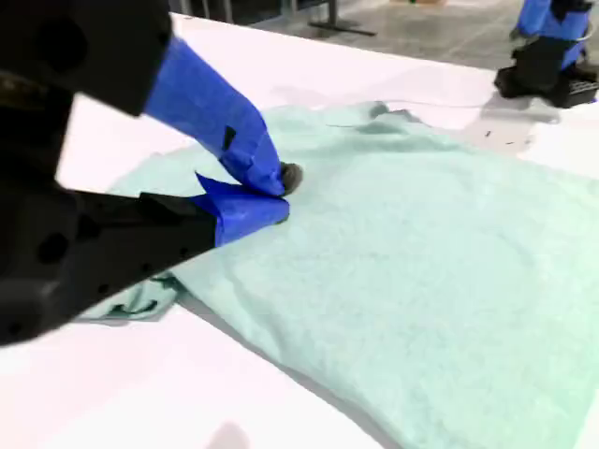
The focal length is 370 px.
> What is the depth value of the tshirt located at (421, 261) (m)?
0.168
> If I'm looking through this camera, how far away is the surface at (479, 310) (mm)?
150
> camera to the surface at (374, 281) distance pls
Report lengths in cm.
16.4
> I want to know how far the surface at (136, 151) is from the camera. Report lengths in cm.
26.8
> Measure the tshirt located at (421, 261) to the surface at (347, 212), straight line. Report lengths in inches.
1.8
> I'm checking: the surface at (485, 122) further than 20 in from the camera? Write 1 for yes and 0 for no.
0
